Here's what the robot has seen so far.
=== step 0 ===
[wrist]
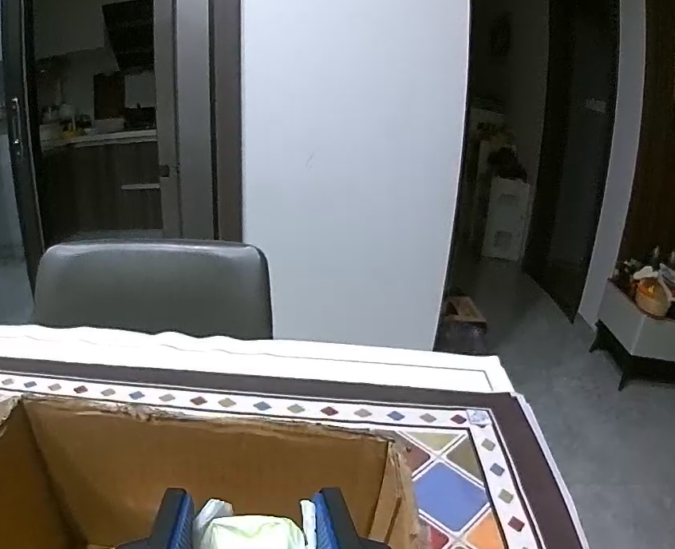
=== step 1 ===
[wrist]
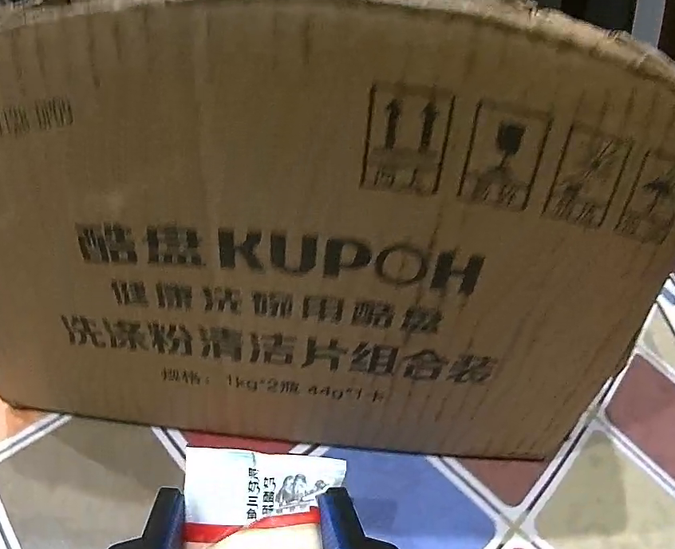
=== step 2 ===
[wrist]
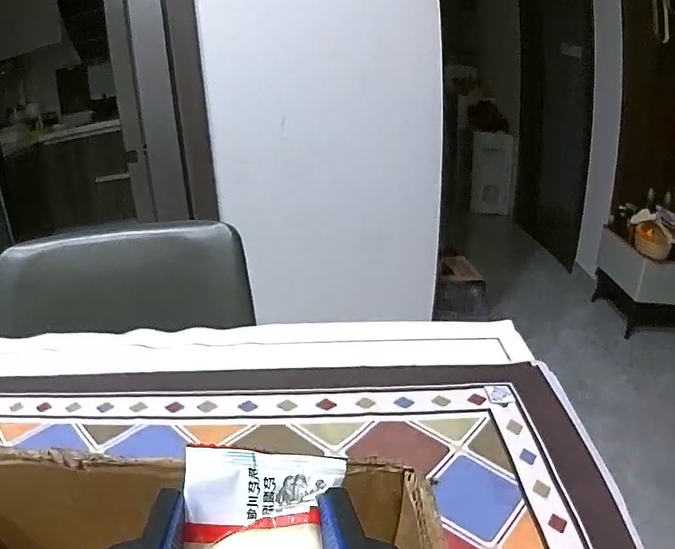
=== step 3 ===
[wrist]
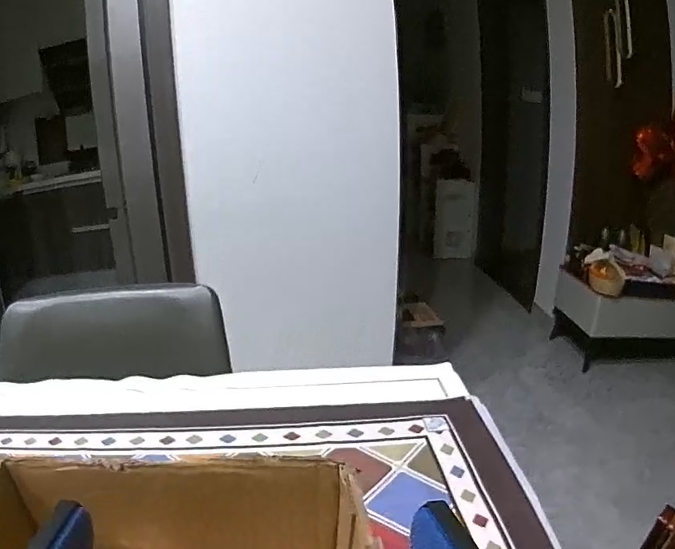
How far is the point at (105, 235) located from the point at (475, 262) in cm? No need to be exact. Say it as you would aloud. two hundred sixty-three centimetres
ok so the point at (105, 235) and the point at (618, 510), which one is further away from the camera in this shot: the point at (105, 235)
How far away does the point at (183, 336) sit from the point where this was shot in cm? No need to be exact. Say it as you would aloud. sixty-seven centimetres
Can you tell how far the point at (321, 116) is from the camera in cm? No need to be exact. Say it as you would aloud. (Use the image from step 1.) ten centimetres
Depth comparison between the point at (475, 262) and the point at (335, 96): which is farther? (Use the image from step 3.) the point at (475, 262)
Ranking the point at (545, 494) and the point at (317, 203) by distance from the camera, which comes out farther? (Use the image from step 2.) the point at (317, 203)
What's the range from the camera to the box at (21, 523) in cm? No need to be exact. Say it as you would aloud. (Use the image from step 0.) twenty-three centimetres
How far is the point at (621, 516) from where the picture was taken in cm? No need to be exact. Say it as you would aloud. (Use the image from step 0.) one hundred twenty-seven centimetres
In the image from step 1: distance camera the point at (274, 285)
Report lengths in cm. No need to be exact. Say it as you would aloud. twelve centimetres
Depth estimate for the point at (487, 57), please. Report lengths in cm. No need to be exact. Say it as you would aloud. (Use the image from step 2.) three hundred thirty-five centimetres
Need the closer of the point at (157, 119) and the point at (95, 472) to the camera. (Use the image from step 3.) the point at (95, 472)
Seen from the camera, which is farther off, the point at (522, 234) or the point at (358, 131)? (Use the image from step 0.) the point at (522, 234)
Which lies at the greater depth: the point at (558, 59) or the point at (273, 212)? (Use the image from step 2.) the point at (558, 59)
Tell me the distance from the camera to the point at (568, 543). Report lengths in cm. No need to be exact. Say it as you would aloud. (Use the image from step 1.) fifteen centimetres
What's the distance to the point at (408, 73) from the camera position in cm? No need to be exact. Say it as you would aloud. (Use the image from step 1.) nine centimetres
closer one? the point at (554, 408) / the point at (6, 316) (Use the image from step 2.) the point at (554, 408)
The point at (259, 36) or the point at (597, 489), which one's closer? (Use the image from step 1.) the point at (259, 36)
